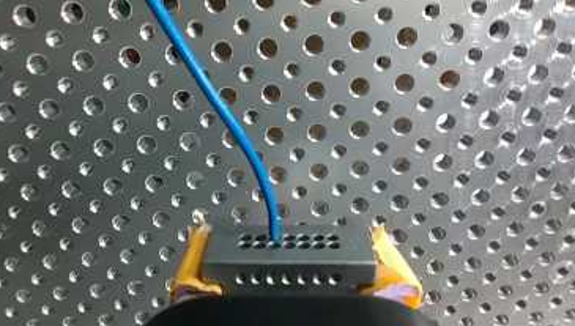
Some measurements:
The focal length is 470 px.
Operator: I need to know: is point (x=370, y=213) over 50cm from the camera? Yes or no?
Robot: No
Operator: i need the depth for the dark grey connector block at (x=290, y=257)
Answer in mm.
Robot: 109mm
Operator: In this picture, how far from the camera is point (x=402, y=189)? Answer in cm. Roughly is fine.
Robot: 24cm
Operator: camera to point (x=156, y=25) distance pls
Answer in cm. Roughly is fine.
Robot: 20cm
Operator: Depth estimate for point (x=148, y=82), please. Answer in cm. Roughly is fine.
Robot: 21cm
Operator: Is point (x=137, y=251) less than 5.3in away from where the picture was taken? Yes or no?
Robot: No
